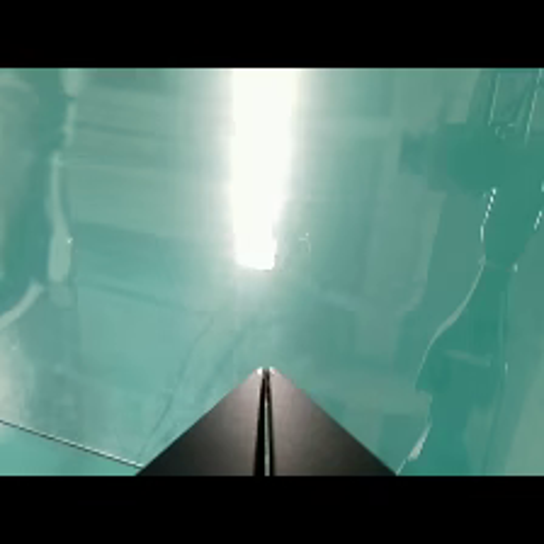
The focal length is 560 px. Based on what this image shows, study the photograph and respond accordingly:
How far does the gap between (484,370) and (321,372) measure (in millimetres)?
98

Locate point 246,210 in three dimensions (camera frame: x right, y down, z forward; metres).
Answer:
(0.006, -0.056, 0.339)

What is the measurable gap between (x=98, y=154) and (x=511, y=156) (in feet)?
0.80

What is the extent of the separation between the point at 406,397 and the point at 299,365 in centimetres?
7.0

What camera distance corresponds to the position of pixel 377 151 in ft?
0.98

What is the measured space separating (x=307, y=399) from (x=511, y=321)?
0.702ft

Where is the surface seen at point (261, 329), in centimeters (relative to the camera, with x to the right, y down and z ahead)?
(1.7, 1.8, 37.0)

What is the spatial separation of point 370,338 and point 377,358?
0.046ft

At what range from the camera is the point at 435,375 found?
337 mm

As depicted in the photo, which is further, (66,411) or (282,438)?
(66,411)

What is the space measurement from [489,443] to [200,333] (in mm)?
197

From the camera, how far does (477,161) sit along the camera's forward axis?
0.929 ft

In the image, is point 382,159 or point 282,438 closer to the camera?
point 282,438

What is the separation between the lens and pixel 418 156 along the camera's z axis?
11.49 inches

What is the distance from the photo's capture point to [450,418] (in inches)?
13.58

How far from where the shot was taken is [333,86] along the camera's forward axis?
293 mm

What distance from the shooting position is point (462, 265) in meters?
0.31

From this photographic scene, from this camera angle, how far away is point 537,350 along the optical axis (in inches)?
12.17

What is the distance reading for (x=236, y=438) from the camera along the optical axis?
119 millimetres

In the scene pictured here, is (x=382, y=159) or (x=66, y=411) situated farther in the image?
(x=66, y=411)

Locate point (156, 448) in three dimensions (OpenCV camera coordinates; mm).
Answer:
(-64, 118, 450)

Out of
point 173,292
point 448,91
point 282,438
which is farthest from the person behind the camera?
point 173,292

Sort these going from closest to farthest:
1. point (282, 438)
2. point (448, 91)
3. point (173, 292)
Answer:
point (282, 438) → point (448, 91) → point (173, 292)
